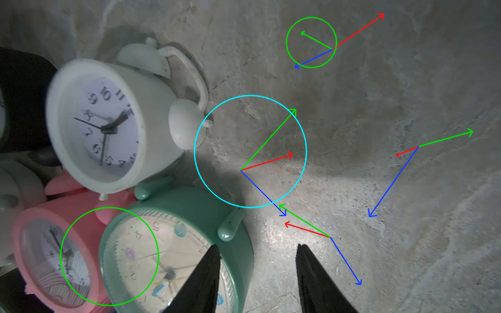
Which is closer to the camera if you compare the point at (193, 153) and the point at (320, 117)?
The point at (320, 117) sits closer.

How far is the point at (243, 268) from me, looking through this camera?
The camera is 0.136 m from the point at (243, 268).

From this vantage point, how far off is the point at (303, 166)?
It's roughly 0.137 m from the lens.

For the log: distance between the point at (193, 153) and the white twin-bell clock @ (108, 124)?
About 0.062 m.

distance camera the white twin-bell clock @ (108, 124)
The camera is 0.128 m from the white twin-bell clock @ (108, 124).

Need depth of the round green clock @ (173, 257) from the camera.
It's roughly 0.146 m from the lens.

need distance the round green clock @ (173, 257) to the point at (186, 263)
It's about 0.012 m.

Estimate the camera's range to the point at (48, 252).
Somewhere near 0.180 m.

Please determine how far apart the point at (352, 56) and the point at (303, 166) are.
That's roughly 0.077 m.

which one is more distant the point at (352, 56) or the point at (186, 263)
Farther: the point at (186, 263)

